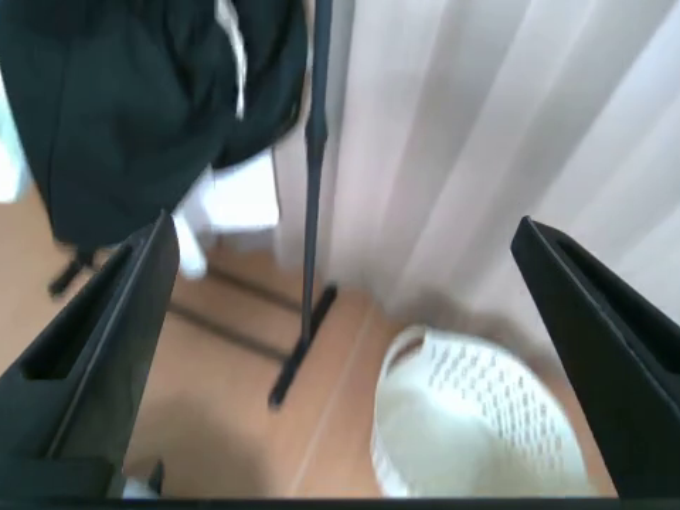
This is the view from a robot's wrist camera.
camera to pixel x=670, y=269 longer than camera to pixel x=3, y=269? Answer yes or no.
no
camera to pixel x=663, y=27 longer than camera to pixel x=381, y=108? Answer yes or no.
no
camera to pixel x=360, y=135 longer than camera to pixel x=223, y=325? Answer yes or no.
no
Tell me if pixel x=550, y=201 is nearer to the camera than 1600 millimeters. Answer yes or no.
yes
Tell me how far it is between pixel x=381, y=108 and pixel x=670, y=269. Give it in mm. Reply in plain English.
The segment joining pixel x=381, y=108 and pixel x=670, y=269 has a length of 611 millimeters.
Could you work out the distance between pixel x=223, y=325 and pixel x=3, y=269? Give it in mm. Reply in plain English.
Pixel x=223, y=325 and pixel x=3, y=269 sit about 700 millimeters from each other.
